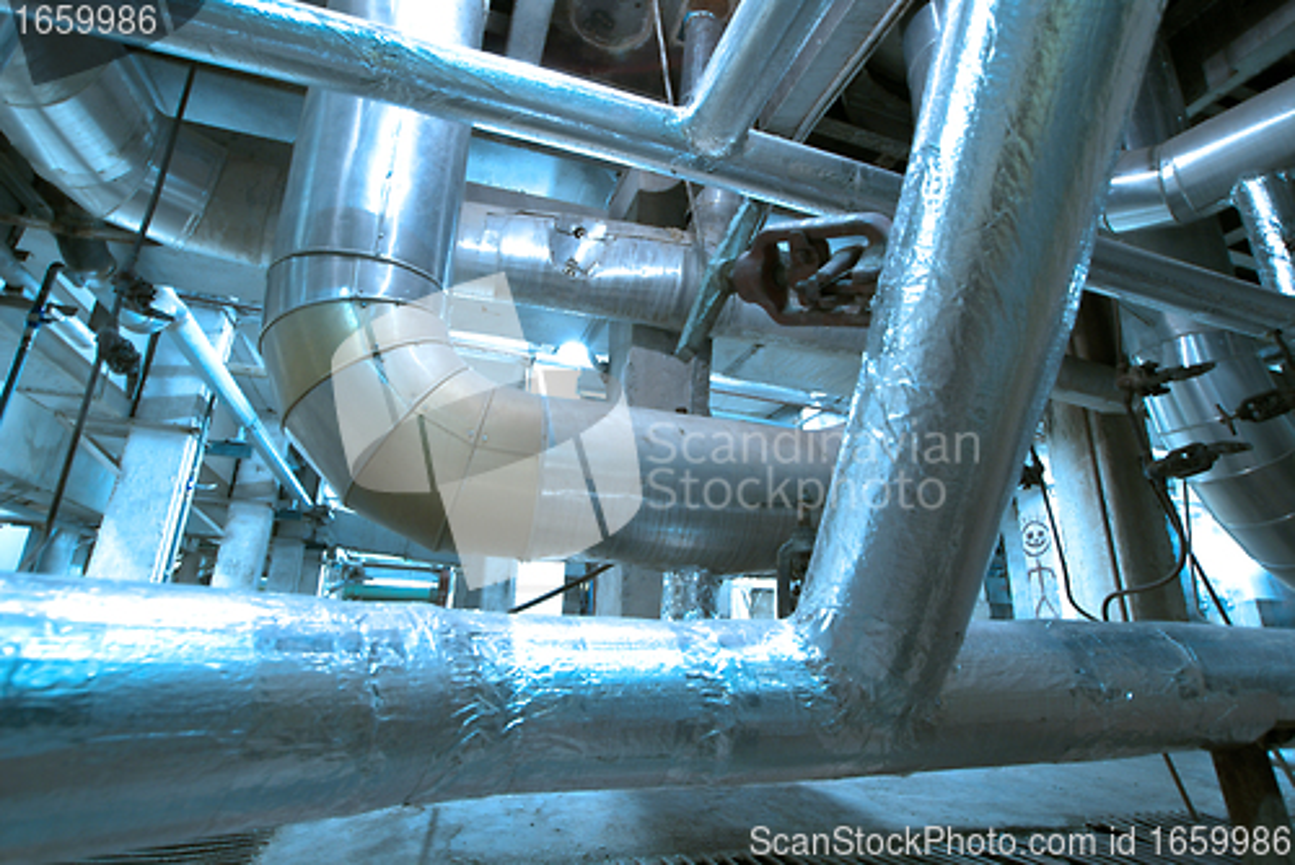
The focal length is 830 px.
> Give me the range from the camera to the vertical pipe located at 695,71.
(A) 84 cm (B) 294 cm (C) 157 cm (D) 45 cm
(B) 294 cm
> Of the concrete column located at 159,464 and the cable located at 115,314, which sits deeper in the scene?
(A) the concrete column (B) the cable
(A) the concrete column
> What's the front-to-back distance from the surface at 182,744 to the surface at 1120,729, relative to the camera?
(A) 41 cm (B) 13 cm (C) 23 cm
(A) 41 cm
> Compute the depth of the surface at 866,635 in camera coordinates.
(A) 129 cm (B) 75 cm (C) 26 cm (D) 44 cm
(A) 129 cm
